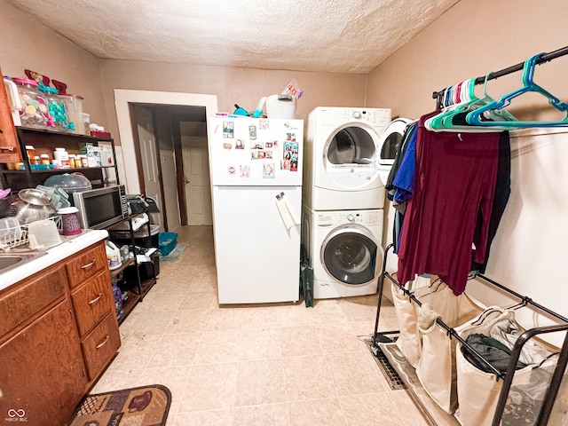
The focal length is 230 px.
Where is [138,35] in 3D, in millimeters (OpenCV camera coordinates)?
(-1176, -1433, 1830)

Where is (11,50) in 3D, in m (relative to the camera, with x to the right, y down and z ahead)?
(-1.80, -1.07, 1.50)

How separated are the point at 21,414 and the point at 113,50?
265 centimetres

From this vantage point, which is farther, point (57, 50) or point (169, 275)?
point (169, 275)

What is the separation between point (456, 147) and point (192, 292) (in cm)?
241

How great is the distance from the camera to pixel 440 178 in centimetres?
106

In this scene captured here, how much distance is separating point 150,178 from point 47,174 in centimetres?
149

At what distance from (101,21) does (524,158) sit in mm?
2779

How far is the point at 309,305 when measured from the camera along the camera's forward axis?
2070mm

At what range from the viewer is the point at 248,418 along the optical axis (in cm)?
118

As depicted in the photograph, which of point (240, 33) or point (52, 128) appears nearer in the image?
point (52, 128)

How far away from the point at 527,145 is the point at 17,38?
3088mm

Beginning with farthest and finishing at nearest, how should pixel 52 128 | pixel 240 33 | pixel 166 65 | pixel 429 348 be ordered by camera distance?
1. pixel 166 65
2. pixel 240 33
3. pixel 52 128
4. pixel 429 348

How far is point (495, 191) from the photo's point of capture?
43.2 inches

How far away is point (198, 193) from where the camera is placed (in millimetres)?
4664

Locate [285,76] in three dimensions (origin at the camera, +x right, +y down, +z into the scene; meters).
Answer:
(0.01, -1.51, 2.51)

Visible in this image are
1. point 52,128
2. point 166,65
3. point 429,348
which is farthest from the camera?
point 166,65

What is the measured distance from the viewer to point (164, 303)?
6.98 ft

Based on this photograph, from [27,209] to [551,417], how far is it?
2637 millimetres

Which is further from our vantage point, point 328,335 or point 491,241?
point 328,335

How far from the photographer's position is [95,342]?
1305mm

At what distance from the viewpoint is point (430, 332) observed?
1.03 metres

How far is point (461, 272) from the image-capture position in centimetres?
113
